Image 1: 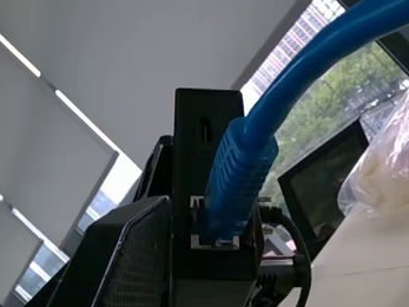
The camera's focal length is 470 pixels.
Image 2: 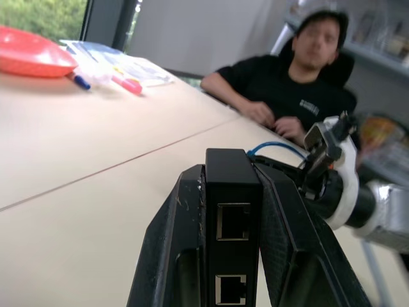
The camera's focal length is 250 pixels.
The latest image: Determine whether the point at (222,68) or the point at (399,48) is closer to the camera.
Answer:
The point at (222,68).
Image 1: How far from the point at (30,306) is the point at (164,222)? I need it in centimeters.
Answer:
3.1 cm.
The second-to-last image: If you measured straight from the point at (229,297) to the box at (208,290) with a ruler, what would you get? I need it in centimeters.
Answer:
0.7 cm.
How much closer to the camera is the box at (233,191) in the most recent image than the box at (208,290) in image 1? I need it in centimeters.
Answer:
3.4 cm.
